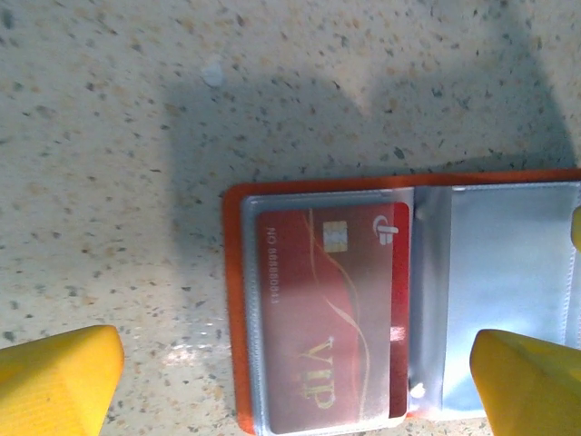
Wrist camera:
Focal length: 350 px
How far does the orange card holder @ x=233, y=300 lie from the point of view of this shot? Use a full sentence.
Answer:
The depth of the orange card holder @ x=233, y=300 is 0.131 m.
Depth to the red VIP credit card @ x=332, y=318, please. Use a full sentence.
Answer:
The distance between the lens and the red VIP credit card @ x=332, y=318 is 0.128 m.
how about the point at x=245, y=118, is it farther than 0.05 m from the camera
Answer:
yes
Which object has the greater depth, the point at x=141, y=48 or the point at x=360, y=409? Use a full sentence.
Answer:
Out of the point at x=141, y=48 and the point at x=360, y=409, the one further from the camera is the point at x=360, y=409.
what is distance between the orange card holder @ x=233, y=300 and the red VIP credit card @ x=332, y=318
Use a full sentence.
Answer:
The straight-line distance between the orange card holder @ x=233, y=300 and the red VIP credit card @ x=332, y=318 is 0.037 m.
